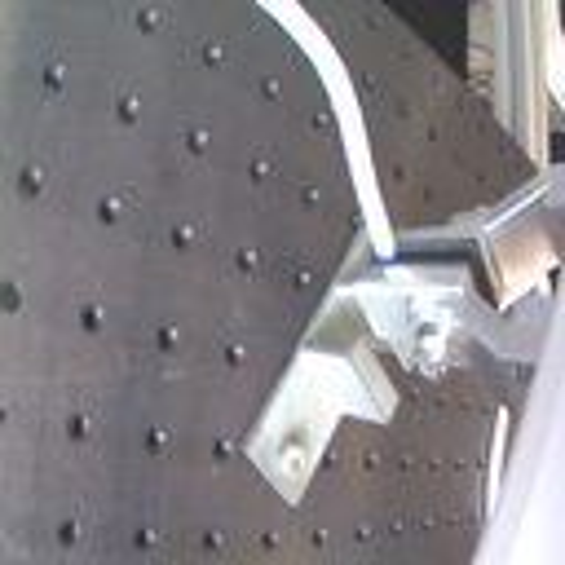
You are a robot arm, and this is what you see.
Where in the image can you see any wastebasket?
Wastebasket not found

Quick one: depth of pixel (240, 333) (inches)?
6.2 in

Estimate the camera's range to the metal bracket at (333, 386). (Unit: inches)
6.7 in

